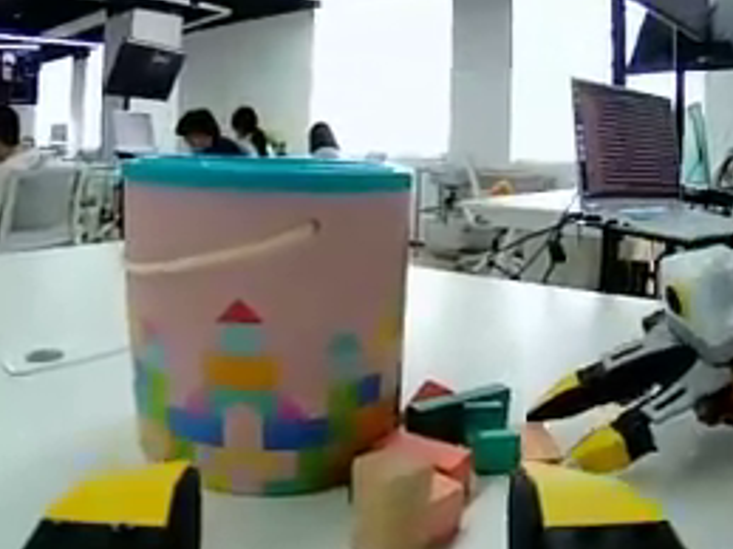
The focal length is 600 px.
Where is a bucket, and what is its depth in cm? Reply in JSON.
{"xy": [264, 261], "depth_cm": 32.2}
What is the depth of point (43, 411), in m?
0.423
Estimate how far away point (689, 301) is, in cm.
34.2
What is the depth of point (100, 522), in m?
0.077
